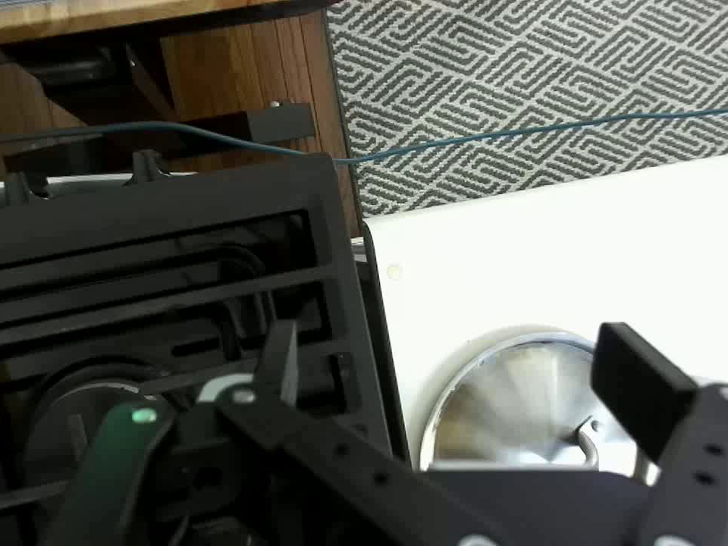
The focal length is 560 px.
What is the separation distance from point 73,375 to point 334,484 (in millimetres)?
368

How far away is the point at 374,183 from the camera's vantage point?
139.3 centimetres

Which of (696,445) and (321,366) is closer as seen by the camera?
(696,445)

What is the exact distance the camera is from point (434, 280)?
0.427 metres

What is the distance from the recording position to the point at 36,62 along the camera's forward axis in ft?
1.733

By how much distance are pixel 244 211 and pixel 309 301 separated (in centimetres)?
7.8

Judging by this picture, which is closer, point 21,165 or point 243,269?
point 243,269

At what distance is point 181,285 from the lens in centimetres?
38.3

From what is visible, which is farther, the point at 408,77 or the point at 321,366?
the point at 408,77

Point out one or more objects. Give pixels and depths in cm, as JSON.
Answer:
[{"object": "pot lid", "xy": [513, 410], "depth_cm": 43.8}]

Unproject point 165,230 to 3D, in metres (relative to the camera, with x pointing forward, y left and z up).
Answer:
(0.353, 0.128, 0.027)

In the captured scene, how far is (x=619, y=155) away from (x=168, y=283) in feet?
4.725

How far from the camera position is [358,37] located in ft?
4.430

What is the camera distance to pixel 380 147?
54.30 inches

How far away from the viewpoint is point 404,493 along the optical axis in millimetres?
80

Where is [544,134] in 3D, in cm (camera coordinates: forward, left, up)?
(147.0, -46.9, 36.0)

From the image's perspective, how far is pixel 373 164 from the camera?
1388mm

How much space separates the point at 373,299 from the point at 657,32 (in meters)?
1.503
